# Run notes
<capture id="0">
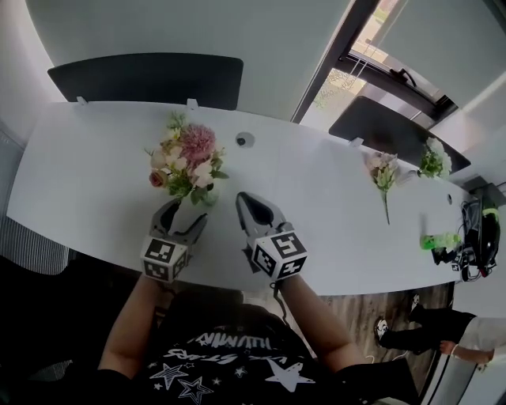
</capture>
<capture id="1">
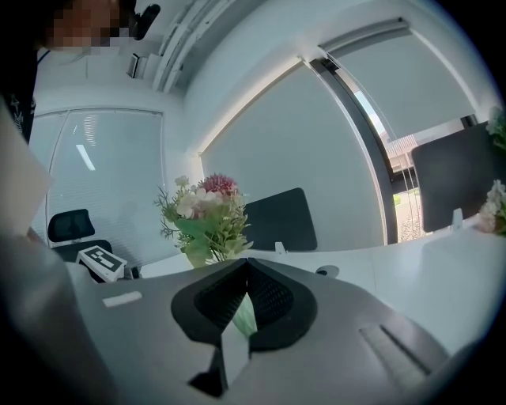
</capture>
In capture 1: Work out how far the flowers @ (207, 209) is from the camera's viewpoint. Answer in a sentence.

Looking through the camera, the flowers @ (207, 209) are about 153 mm away.

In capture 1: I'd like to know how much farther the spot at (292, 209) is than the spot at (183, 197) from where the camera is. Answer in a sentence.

The distance from the camera to the spot at (292, 209) exceeds that to the spot at (183, 197) by 267 mm.

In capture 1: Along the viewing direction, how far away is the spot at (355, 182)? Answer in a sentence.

The camera sees the spot at (355, 182) at a depth of 399 mm.

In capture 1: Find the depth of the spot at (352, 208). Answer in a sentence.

The scene depth at the spot at (352, 208) is 419 mm.

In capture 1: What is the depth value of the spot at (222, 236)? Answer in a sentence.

Looking through the camera, the spot at (222, 236) is about 160 mm away.

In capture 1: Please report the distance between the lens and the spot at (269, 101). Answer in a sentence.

The spot at (269, 101) appears at a camera distance of 601 mm.

